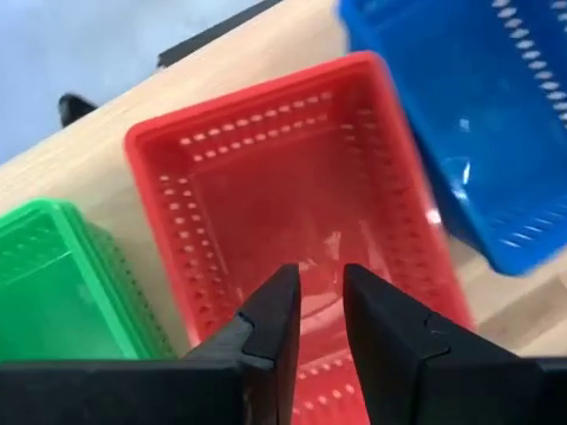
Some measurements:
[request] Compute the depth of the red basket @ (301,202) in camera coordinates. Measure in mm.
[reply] Estimated at 230mm.
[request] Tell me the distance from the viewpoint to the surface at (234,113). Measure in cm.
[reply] It's 18.4cm away.
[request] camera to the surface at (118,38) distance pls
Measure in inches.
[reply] 47.7in or so.
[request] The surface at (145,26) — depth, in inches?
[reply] Somewhere near 47.7in.
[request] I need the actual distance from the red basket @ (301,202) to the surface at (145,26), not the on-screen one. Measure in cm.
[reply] Approximately 122.4cm.
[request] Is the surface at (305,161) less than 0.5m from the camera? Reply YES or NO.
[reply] YES
